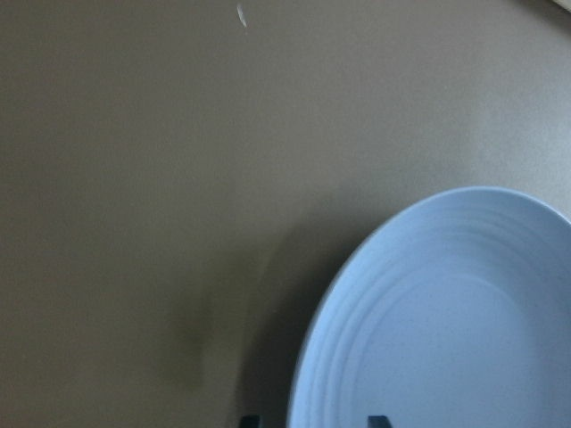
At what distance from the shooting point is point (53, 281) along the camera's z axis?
164mm

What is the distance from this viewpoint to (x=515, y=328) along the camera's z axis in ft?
0.80

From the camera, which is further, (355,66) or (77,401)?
(355,66)

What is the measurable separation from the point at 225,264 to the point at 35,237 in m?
0.08

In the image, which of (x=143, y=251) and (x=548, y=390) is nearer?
(x=143, y=251)

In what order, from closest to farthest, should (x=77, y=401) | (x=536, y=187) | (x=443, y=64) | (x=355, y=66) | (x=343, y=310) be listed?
(x=77, y=401)
(x=343, y=310)
(x=355, y=66)
(x=443, y=64)
(x=536, y=187)

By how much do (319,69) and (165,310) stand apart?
5.58 inches

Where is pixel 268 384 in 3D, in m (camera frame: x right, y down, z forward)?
(-0.008, 0.078, 0.192)

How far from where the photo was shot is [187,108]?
0.19m

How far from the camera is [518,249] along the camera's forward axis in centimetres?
23.8

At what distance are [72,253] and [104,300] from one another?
23 millimetres

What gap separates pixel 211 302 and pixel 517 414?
0.19 metres

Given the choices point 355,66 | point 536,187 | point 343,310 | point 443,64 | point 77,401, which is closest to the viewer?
point 77,401

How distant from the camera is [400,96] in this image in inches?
9.19

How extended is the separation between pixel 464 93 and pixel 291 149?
0.399 feet

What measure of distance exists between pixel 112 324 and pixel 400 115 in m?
0.18

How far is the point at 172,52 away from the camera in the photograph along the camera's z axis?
0.19 metres

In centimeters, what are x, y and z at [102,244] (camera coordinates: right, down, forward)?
(-7.6, 1.2, 17.2)

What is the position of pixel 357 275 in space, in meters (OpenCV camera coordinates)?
(0.034, 0.028, 0.195)

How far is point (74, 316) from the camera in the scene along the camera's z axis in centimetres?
16.6

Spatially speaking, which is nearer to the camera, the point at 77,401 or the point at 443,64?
the point at 77,401

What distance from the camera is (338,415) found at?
0.20 metres

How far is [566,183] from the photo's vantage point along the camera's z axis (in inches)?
10.93
